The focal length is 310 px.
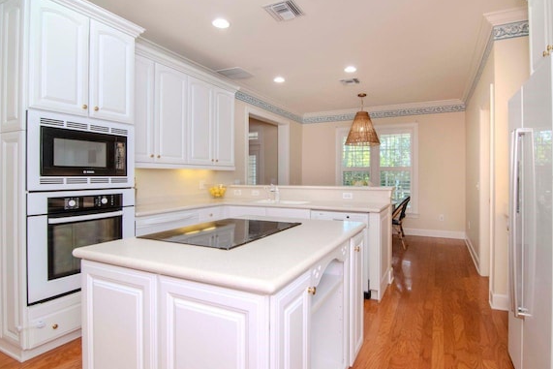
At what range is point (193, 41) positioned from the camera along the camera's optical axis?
3.19 meters

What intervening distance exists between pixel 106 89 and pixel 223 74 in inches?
80.1

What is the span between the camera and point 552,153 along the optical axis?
117cm

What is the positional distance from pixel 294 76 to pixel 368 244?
254cm

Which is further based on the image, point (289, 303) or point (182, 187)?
point (182, 187)

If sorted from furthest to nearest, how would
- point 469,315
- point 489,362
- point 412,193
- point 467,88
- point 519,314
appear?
point 412,193, point 467,88, point 469,315, point 489,362, point 519,314

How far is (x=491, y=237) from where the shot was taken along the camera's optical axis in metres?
2.82

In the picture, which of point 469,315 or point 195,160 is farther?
point 195,160

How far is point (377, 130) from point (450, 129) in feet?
4.33

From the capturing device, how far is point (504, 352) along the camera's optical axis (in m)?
2.01

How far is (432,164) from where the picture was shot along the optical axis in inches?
226

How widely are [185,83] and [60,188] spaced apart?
181cm

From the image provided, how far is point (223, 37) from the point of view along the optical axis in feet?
10.1

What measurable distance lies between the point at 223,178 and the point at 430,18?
123 inches

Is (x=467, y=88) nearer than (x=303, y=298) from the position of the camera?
No

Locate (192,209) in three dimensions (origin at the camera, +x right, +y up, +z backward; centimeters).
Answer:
(-89, -27, -332)

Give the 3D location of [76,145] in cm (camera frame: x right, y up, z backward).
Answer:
(-139, 27, -221)

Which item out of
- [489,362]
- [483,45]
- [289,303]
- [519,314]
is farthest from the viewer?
[483,45]

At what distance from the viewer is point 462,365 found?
1.88 m

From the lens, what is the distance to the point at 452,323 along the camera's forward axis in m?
2.41

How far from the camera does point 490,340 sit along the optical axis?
84.6 inches

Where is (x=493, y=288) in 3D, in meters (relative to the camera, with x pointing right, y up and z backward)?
(1.95, -0.93, -2.72)

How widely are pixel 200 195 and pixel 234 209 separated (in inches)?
24.9
